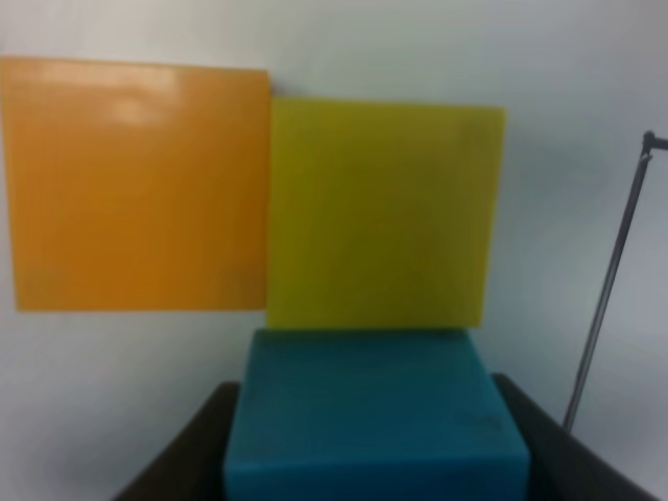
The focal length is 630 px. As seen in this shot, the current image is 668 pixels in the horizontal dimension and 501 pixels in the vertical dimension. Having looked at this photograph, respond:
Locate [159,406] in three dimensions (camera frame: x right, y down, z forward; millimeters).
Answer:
(-42, 37, 153)

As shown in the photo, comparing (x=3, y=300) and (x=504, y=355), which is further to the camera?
(x=504, y=355)

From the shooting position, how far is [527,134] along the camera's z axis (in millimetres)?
151

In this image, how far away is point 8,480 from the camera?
151 millimetres

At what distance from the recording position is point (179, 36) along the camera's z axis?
132mm

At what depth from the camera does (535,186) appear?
155 millimetres

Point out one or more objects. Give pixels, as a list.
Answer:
- blue cube (376, 423)

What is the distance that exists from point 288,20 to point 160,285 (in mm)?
63

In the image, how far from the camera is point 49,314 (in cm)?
14.3

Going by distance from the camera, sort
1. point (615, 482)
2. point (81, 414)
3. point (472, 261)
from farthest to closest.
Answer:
1. point (81, 414)
2. point (472, 261)
3. point (615, 482)

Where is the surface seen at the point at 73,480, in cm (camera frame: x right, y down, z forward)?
(-3.5, 3.0, 8.5)

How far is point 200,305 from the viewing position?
0.374 ft

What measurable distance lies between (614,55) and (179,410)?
133 millimetres

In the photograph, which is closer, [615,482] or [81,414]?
[615,482]

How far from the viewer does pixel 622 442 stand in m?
0.10

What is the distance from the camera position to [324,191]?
11.2 centimetres

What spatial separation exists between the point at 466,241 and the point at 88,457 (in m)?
0.07
